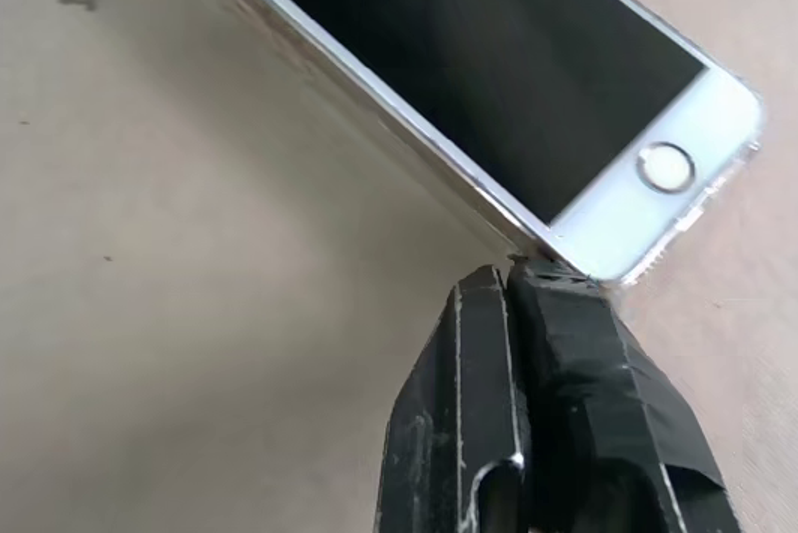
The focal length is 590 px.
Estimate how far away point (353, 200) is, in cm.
11.8
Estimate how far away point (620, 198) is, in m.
0.102
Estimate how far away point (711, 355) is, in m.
0.113
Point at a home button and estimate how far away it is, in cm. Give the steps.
Position in the image: (666, 168)
Edge pixels: (638, 168), (693, 168)
Span in the image = 693 - 638 = 55 px
Real span ≈ 1.0 cm
Depth = focal length * real span / span in the image = 590 * 1.0 / 55 = 10.7 cm
